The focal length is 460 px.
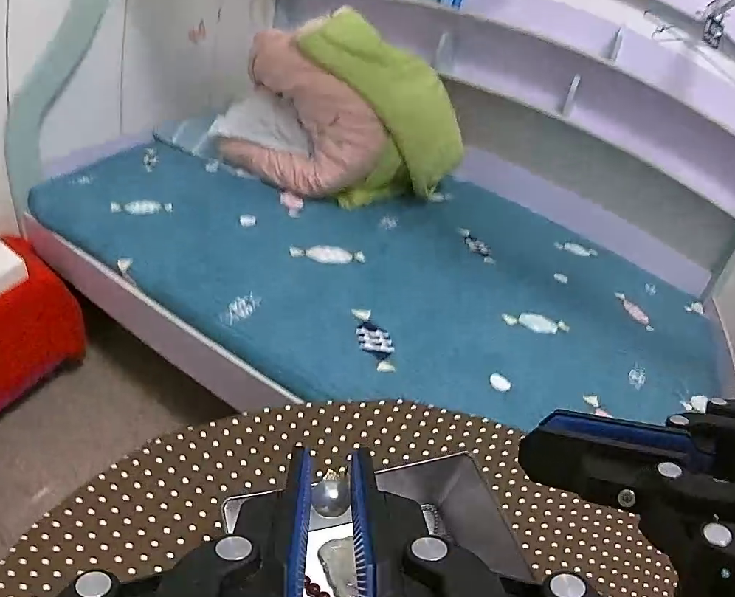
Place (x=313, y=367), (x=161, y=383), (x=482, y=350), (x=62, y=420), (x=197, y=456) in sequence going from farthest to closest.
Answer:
1. (x=161, y=383)
2. (x=62, y=420)
3. (x=482, y=350)
4. (x=313, y=367)
5. (x=197, y=456)

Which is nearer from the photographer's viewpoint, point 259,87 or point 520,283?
point 520,283

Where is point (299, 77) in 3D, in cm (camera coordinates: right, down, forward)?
(-17.6, -62.3, 115.4)

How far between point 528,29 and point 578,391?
1.123 metres

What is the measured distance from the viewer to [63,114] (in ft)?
3.408

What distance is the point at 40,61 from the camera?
88.0cm

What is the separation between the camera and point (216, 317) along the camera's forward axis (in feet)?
2.636

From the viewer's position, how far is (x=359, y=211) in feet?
4.116

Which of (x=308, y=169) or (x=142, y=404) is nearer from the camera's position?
(x=142, y=404)

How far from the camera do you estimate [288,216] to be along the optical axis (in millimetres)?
1152

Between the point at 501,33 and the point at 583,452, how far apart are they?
1562 millimetres

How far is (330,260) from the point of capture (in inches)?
40.47

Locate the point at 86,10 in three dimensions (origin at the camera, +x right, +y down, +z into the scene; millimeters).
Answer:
(-765, -859, 914)

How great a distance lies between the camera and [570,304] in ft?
3.620

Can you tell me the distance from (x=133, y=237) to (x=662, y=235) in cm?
163.0

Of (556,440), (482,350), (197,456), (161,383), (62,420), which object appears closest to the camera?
(556,440)

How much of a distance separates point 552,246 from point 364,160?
2.151 feet

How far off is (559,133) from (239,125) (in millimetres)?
1046

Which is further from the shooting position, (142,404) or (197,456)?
(142,404)

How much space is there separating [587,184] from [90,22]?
65.39 inches

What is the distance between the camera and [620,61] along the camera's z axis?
1152 mm

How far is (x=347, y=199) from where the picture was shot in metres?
1.264

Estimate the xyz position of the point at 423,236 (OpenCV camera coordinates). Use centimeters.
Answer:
(15.3, -16.9, 121.6)
